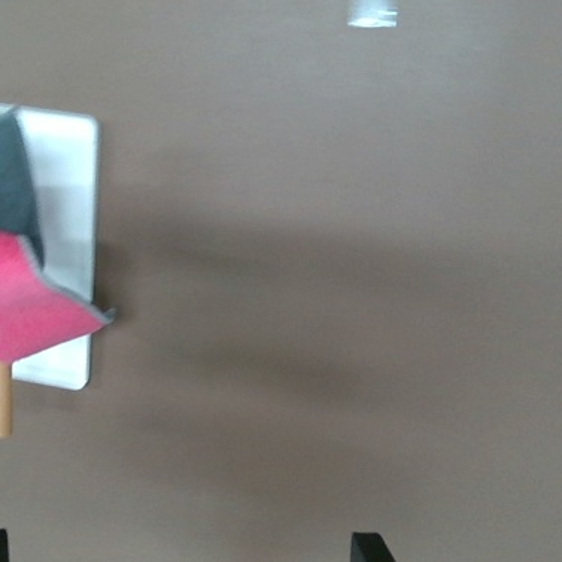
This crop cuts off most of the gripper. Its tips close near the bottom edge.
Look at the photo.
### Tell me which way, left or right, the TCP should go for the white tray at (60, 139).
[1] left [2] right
1

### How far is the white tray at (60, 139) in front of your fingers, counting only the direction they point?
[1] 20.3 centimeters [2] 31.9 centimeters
2

